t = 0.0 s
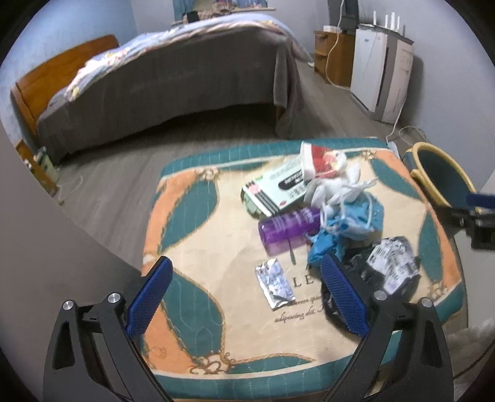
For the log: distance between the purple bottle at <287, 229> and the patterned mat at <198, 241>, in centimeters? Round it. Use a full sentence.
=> The 3D distance between the purple bottle at <287, 229> and the patterned mat at <198, 241> comes to 12 cm.
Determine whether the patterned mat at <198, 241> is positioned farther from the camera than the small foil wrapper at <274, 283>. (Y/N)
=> Y
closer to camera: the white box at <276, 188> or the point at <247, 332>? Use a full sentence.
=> In the depth comparison of the white box at <276, 188> and the point at <247, 332>, the closer one is the point at <247, 332>.
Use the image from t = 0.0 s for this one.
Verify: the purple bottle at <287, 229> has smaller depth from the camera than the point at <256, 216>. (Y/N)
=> Y
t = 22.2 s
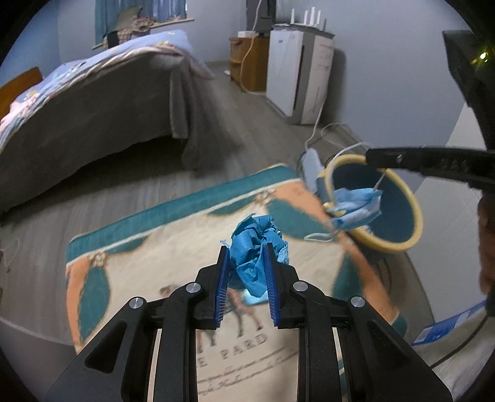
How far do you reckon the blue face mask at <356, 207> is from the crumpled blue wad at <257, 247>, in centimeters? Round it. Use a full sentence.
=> Taking depth into account, the blue face mask at <356, 207> and the crumpled blue wad at <257, 247> are 11 cm apart.
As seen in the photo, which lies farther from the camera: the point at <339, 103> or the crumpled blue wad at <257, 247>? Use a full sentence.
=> Comparing how far the point at <339, 103> and the crumpled blue wad at <257, 247> are from the camera, the farther is the point at <339, 103>.
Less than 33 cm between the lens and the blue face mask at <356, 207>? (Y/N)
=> Y
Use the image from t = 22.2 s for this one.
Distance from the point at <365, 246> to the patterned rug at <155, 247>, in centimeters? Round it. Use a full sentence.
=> Taking depth into account, the patterned rug at <155, 247> and the point at <365, 246> are 36 cm apart.
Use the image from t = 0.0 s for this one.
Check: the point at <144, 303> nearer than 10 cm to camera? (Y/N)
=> Y
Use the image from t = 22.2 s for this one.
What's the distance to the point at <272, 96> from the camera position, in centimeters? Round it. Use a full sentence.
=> Relative to the camera, the point at <272, 96> sits at a depth of 113 cm.
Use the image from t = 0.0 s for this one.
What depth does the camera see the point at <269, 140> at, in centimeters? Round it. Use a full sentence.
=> The camera is separated from the point at <269, 140> by 78 cm.
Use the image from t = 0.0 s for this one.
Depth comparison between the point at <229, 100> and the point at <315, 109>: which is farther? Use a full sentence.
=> As for the point at <229, 100> and the point at <315, 109>, the farther away is the point at <315, 109>.
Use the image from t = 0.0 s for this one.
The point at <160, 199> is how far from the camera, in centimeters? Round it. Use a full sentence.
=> The range from the camera to the point at <160, 199> is 31 cm.
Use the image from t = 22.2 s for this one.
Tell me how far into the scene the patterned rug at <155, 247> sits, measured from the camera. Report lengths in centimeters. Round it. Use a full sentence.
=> Measured from the camera, the patterned rug at <155, 247> is 28 cm away.
